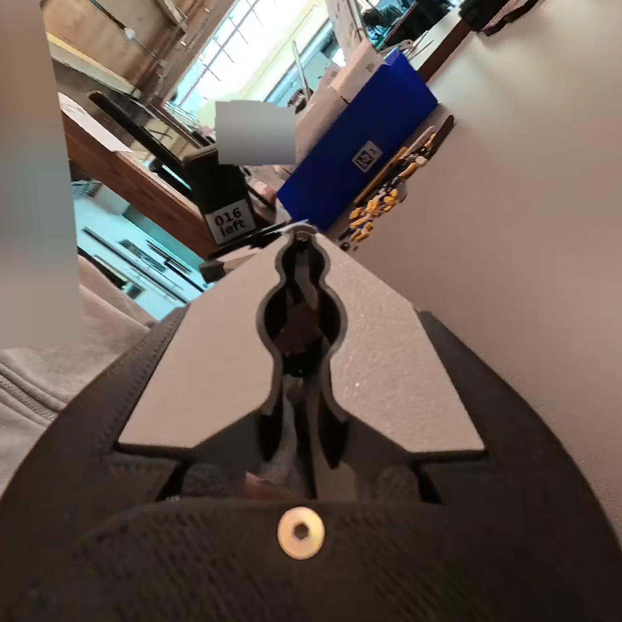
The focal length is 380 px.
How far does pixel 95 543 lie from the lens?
0.171ft

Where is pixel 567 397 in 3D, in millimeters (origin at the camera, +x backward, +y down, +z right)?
(-142, 30, 91)

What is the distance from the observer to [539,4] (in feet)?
1.49

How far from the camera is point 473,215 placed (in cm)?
27.0

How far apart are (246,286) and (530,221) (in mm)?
188

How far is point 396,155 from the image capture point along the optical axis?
1.724ft

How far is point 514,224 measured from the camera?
22.6 centimetres

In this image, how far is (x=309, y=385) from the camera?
1.045 feet

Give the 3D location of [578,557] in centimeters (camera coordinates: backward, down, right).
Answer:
(-5.6, 3.2, 3.6)

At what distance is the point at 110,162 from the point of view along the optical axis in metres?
1.79

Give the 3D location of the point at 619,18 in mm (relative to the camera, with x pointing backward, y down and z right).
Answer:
(-272, -224, 235)

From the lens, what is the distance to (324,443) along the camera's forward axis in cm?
8.2

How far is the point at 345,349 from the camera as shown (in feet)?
0.28

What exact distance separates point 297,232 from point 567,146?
8.11 inches

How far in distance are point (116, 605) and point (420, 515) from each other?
0.04 m
